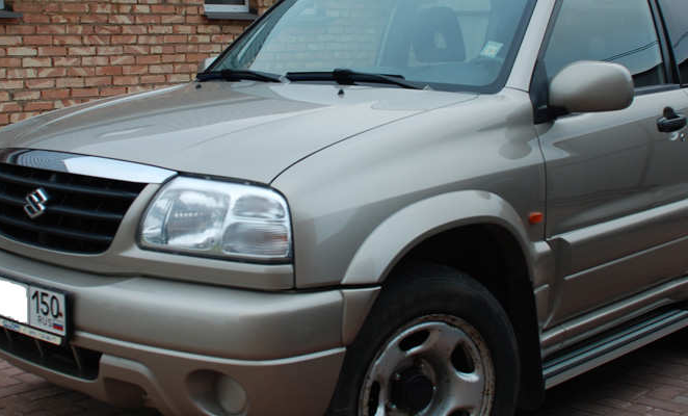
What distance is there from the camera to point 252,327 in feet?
9.36

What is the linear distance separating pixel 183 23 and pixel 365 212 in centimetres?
731

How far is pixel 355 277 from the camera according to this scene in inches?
119

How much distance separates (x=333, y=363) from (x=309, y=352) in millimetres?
94

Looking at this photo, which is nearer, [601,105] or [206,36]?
[601,105]

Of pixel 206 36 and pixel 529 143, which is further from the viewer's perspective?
pixel 206 36

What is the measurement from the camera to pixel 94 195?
322 centimetres

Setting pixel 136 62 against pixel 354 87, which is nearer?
pixel 354 87

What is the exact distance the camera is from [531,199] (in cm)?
365

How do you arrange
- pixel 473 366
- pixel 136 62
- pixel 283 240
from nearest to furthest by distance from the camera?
pixel 283 240
pixel 473 366
pixel 136 62

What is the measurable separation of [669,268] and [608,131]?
82 cm

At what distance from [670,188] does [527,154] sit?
3.72ft

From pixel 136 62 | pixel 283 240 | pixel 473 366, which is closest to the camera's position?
pixel 283 240

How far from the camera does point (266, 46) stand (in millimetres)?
4579

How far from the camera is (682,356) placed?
5301mm

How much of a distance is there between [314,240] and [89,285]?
70 cm

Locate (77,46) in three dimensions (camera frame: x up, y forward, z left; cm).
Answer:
(140, 919, 231)

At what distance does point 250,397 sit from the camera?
9.59 feet

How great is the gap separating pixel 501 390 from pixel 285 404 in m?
0.91

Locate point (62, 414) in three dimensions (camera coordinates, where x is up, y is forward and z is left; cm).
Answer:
(-82, 428, 112)

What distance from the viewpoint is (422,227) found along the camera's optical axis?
3185mm

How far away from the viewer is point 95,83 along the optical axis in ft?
30.7

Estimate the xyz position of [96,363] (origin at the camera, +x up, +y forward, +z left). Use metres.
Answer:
(-0.46, 3.20, 0.74)
